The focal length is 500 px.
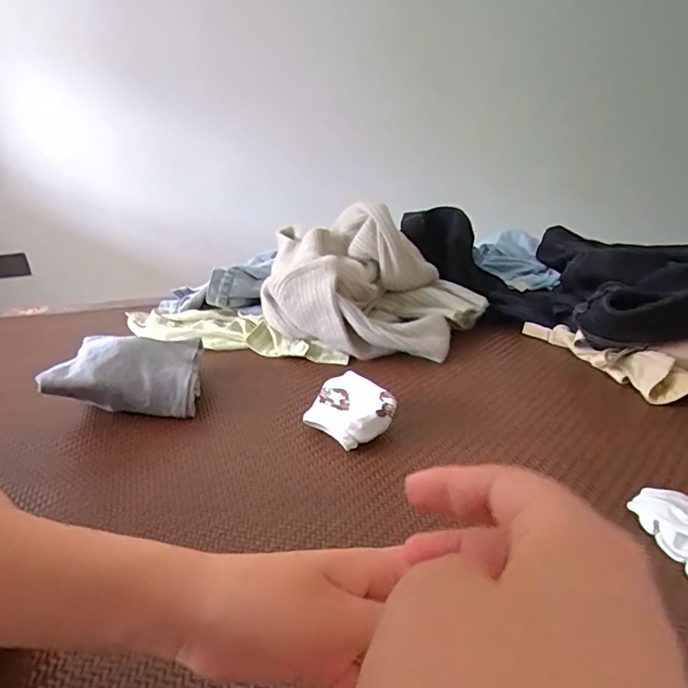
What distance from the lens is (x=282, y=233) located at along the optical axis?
0.852 meters

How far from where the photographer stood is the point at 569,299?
28.17 inches

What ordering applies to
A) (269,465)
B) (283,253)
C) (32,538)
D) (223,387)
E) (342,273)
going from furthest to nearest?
(283,253)
(342,273)
(223,387)
(269,465)
(32,538)

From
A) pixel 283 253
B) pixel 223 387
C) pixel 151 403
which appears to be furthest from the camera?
pixel 283 253

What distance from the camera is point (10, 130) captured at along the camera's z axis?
1.806 metres

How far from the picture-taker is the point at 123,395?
1.894ft

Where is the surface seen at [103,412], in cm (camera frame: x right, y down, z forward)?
(-29.3, 8.4, 60.5)

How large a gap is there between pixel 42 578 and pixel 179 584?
61 mm

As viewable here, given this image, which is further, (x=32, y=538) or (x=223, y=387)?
(x=223, y=387)

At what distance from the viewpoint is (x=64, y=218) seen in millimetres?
1863

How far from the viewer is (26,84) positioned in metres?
1.743

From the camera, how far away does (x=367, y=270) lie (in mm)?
752

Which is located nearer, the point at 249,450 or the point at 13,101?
the point at 249,450

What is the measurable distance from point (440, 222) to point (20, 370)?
2.414ft

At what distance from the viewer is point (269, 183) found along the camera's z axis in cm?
145.0

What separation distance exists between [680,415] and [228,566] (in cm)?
51.3

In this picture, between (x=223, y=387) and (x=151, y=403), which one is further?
(x=223, y=387)

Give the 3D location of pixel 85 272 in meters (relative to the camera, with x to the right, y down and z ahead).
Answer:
(-0.985, -0.271, 1.888)

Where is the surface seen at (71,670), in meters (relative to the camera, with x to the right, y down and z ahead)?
(-0.168, 0.202, 0.306)

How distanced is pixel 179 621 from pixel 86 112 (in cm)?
194.6

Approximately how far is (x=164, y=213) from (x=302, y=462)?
4.926 feet

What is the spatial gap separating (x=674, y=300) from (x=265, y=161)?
115.7cm

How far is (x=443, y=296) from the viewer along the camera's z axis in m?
0.774
